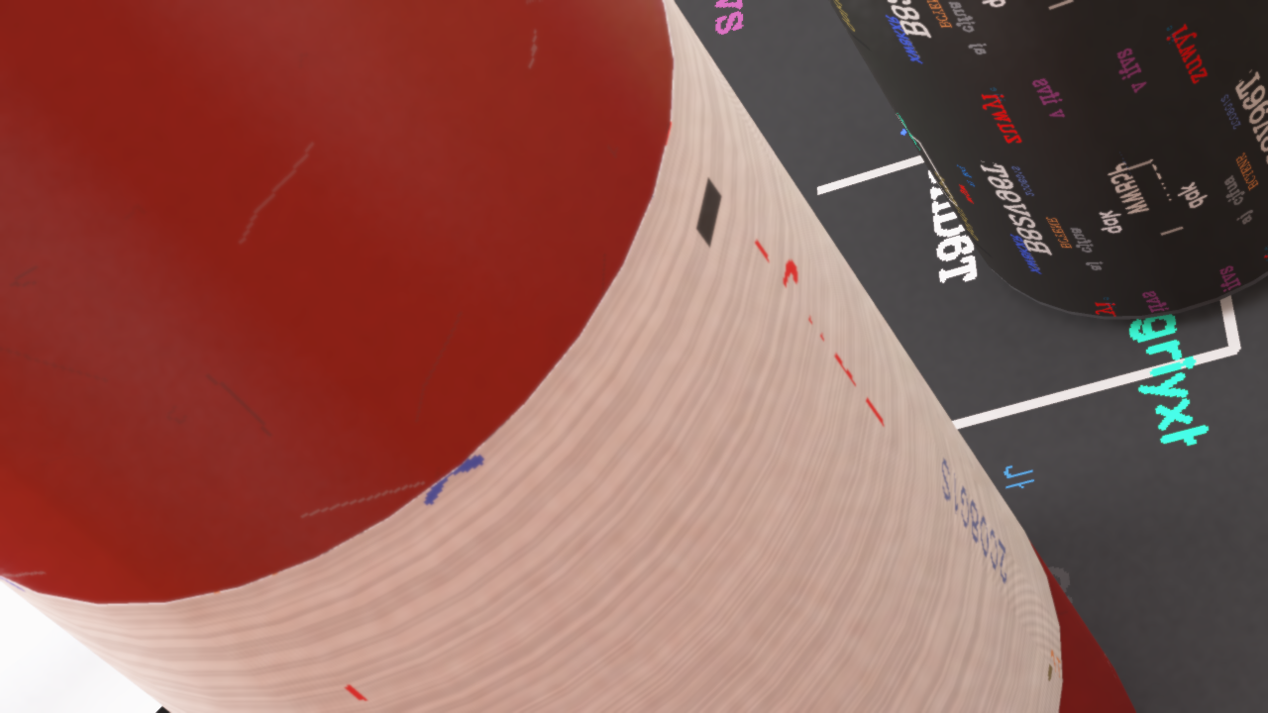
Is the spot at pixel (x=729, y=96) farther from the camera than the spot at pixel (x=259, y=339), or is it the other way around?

The spot at pixel (x=729, y=96).

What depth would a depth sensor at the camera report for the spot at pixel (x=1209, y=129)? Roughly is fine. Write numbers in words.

Thirty-six centimetres.

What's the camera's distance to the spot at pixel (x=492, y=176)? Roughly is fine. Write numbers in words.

Twenty-one centimetres.

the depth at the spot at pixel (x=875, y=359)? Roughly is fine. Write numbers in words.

Twenty-eight centimetres.

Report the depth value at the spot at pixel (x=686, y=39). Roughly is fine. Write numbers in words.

Twenty-five centimetres.

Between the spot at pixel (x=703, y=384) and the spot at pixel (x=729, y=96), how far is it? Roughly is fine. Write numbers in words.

Three centimetres.

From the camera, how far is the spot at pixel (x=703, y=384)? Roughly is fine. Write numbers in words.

Twenty-four centimetres.

